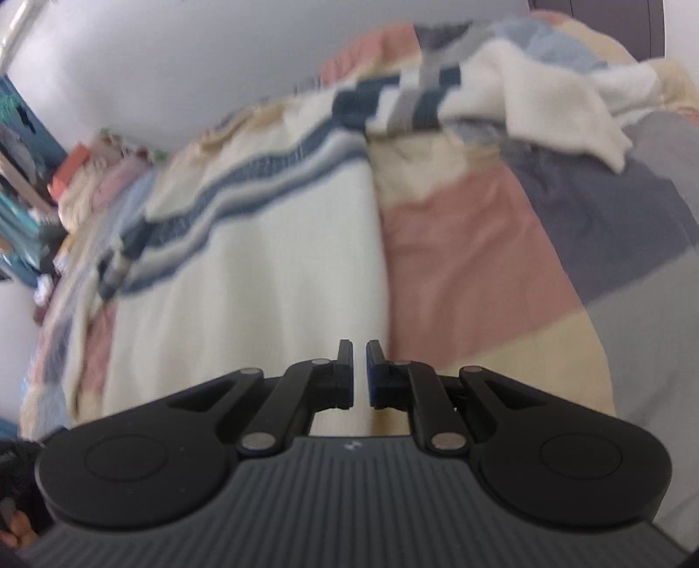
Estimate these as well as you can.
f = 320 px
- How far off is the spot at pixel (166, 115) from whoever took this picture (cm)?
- Around 148.2 centimetres
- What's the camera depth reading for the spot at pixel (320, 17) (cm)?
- Around 119.4 centimetres
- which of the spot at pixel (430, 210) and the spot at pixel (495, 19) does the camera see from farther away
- The spot at pixel (495, 19)
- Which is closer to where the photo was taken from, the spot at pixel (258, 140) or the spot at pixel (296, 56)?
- The spot at pixel (258, 140)
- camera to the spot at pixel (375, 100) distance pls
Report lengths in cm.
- Around 39.7 centimetres
